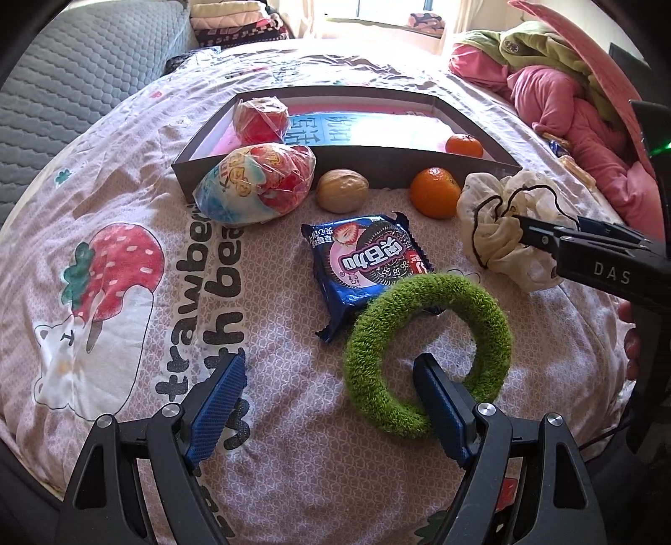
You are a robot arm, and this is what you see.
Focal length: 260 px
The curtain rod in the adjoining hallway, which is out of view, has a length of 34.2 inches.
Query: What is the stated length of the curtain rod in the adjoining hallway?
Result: The stated length of the curtain rod is 34.2 inches.
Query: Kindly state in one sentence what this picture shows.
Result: The picture shows black grippers positioned around an assortment of snacks, fruit and small objects on a patterned bed.
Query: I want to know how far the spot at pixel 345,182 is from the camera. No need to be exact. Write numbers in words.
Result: one hundred fifty-two millimetres
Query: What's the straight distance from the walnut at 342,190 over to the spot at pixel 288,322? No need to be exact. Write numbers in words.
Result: eighty-six millimetres
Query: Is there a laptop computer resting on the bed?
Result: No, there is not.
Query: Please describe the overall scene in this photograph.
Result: Several small items, including wrapped snacks, orange fruits, a walnut and a fuzzy green ring, are arranged on a bed with a printed sheet. A shallow dark-rimmed tray lies behind them, and black gripper jaws extend into the foreground. Folded textiles and pink and green bedding are visible in the background.
